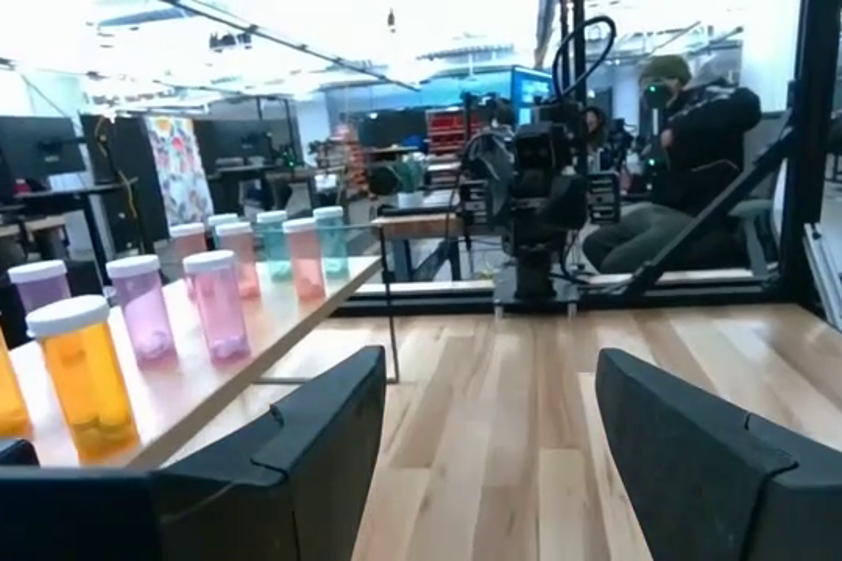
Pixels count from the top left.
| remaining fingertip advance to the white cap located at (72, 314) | 8 cm |
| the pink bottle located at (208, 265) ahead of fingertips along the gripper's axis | 15 cm |
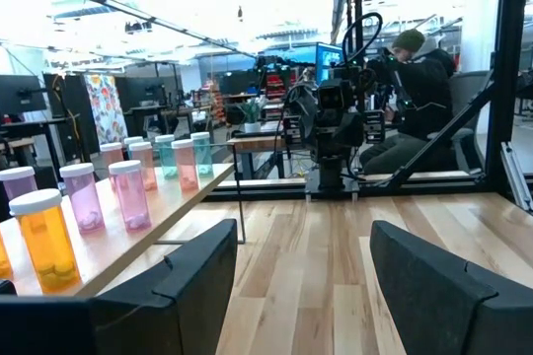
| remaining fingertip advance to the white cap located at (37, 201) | 8 cm |
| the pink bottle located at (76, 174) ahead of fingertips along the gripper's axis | 16 cm |
